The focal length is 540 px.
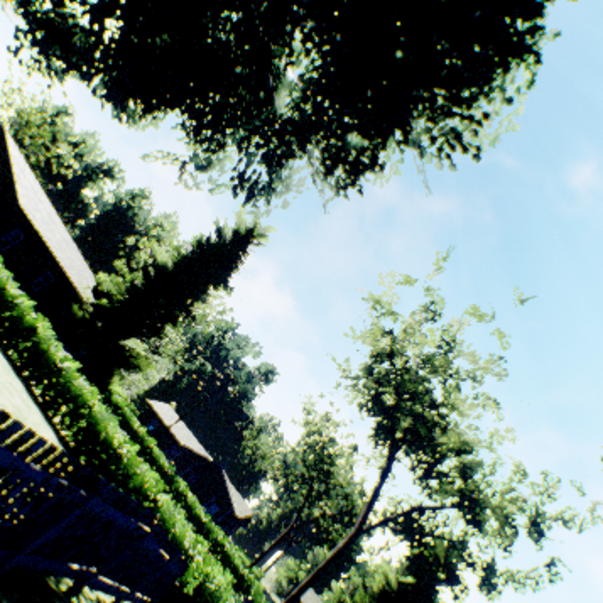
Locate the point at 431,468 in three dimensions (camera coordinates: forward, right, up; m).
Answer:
(26.53, 6.15, -8.14)

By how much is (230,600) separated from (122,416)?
123 feet

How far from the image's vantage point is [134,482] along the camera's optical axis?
60.5 feet

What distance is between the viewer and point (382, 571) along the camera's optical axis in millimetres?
39370

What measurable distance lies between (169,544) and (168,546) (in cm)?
4

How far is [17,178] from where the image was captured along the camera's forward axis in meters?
31.8

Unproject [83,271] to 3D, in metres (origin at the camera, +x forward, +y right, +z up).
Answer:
(43.80, -18.38, 2.51)

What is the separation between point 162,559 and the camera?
8495 millimetres

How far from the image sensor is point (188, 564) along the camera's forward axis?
10.6 metres

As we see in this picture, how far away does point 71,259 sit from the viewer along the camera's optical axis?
4029cm

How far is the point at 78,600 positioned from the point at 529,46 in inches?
680

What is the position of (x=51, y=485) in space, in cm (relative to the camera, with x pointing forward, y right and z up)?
(402, -200, -148)

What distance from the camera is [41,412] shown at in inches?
731

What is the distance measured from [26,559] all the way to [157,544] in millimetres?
3371

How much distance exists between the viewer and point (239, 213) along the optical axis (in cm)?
4441

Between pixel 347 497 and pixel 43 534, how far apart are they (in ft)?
198

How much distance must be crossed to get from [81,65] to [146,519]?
19.2 meters

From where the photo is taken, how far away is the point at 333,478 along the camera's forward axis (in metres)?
59.4
